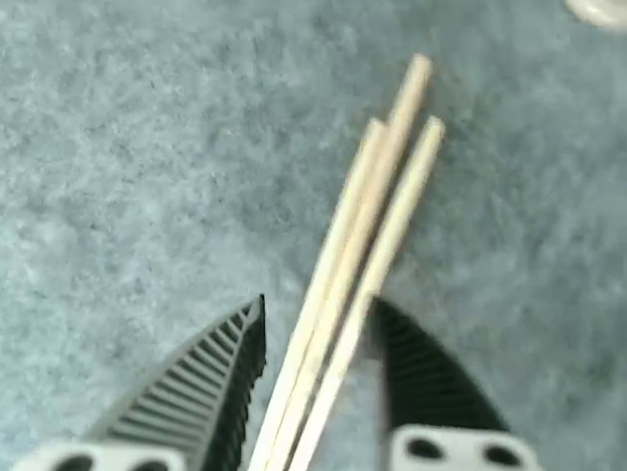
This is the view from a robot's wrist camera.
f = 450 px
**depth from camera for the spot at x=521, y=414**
~5.8in

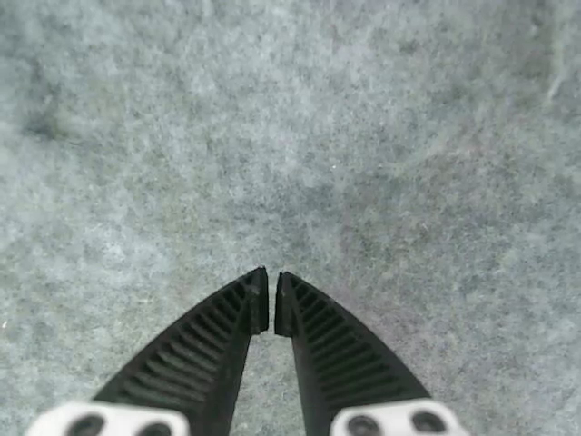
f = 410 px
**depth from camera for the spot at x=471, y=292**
~5.7in

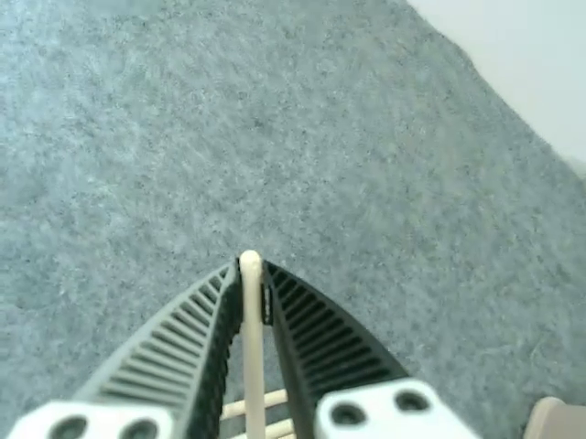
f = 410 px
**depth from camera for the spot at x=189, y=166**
~8.2in

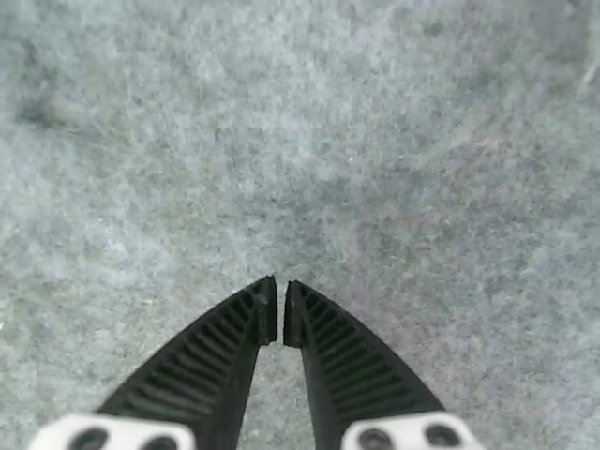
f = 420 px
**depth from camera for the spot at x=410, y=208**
~5.3in

